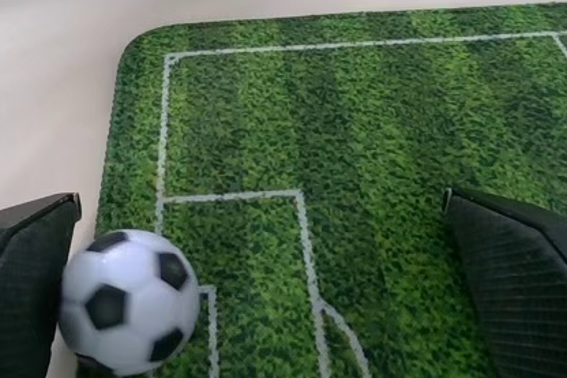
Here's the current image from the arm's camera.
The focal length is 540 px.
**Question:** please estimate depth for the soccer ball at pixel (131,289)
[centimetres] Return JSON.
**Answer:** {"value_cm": 8.3}

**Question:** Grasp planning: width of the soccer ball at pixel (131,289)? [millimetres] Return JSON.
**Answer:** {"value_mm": 22}

